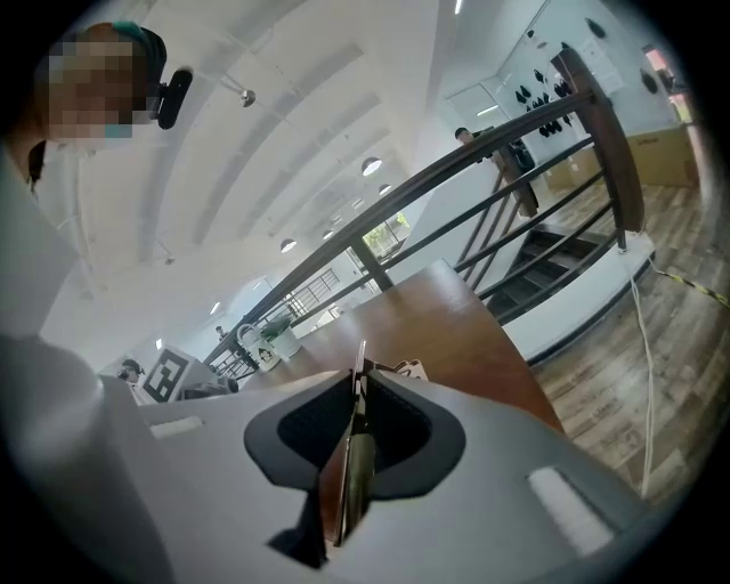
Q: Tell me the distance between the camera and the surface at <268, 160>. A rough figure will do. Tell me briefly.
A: I'd say 2.9 m.
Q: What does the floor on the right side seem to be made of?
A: Wood or wood-look planks
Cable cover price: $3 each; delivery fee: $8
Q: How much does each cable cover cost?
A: Each cable cover costs $3.
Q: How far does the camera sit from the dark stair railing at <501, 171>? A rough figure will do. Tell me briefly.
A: Looks like 1.5 m.
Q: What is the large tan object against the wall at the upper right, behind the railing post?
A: It looks like a big cardboard box.
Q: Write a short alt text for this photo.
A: A fisheye view past a gripper shows a brown table beside a dark railing in a bright room with a white ceiling.
